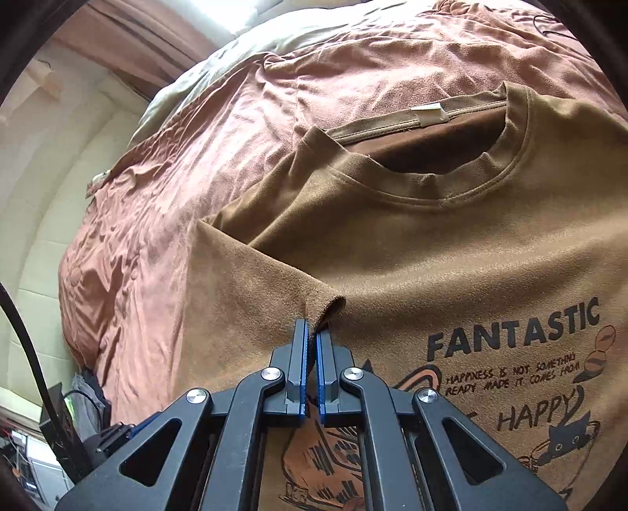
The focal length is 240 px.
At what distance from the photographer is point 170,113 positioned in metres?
0.60

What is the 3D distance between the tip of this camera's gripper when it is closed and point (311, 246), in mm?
57

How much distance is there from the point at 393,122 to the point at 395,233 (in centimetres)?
9.0

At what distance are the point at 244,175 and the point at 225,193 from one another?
0.104ft

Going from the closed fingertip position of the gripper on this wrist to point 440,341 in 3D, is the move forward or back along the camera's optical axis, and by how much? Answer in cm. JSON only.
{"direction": "back", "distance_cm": 2.9}

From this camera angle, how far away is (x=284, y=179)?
190 mm

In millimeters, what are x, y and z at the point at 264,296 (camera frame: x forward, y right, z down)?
(146, -28, 21)

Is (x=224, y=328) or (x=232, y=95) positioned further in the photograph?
(x=232, y=95)

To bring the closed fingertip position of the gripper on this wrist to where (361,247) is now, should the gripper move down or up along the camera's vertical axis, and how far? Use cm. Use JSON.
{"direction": "up", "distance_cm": 4.4}

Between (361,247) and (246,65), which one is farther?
(246,65)

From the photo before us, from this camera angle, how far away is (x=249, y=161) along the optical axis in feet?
0.87

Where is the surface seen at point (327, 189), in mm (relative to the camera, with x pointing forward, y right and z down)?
(155, 11, -46)

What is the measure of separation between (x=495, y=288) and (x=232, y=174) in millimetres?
279

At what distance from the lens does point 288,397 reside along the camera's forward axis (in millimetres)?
73

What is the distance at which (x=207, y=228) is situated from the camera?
7.32 inches

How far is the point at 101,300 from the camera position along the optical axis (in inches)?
16.56

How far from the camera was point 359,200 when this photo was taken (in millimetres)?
148

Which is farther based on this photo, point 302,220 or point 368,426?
point 302,220

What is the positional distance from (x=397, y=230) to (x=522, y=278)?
0.07 meters

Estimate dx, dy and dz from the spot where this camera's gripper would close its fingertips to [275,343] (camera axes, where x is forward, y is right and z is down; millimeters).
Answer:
(5, -21, 10)

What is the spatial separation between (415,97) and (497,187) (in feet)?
0.38

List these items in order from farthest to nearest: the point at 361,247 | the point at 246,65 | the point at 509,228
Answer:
1. the point at 246,65
2. the point at 361,247
3. the point at 509,228

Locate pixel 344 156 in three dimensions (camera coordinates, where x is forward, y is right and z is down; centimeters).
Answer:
(16.0, 2.3, -7.2)

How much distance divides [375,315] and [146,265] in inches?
15.42

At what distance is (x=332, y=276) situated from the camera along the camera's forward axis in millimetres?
147

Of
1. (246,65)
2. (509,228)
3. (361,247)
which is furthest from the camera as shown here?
(246,65)

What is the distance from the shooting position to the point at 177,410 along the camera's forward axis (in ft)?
0.19
